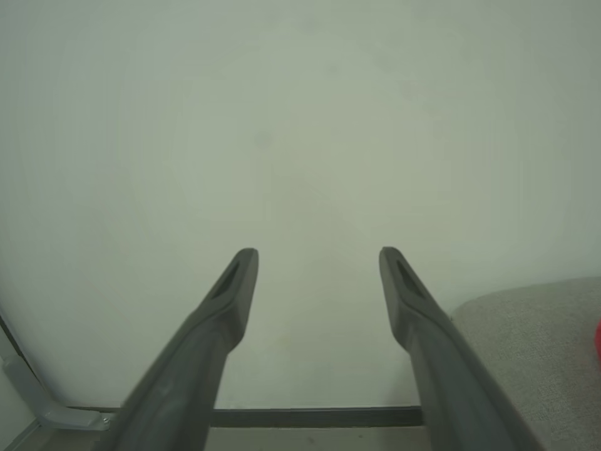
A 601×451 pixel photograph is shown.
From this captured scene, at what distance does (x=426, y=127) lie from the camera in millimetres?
410

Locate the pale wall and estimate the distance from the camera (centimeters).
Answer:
(331,126), 43.9 centimeters

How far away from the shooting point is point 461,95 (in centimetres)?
38.7

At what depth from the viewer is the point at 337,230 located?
485mm

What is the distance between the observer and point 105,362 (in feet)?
2.303

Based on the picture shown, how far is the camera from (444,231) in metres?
0.446

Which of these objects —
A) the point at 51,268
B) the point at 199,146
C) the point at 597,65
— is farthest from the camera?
the point at 51,268

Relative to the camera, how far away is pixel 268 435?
2.109 feet

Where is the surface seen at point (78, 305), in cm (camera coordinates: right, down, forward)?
(-45.7, 16.5, 65.8)

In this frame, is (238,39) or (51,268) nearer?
(238,39)

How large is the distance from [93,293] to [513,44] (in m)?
0.805

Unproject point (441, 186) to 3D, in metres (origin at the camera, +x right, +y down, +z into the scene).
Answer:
(0.200, -0.056, 0.428)

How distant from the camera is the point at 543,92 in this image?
0.362m

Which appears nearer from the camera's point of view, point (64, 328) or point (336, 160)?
point (336, 160)

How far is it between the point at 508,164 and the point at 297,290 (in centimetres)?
37.4

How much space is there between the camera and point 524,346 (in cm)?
27.5

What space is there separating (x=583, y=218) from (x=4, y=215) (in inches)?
38.95

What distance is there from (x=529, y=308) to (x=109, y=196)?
64.7 cm
